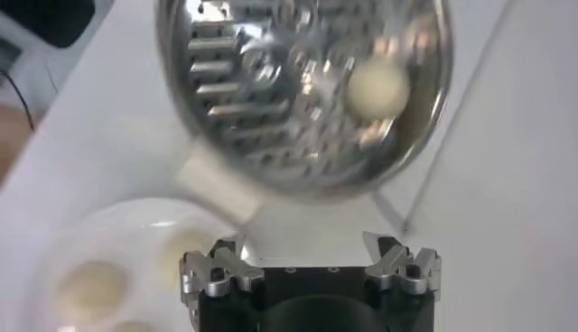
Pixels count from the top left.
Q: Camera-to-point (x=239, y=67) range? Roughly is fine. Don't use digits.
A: thirty-two centimetres
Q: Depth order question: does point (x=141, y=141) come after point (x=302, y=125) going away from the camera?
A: yes
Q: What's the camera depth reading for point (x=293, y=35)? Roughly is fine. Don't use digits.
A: thirty-four centimetres
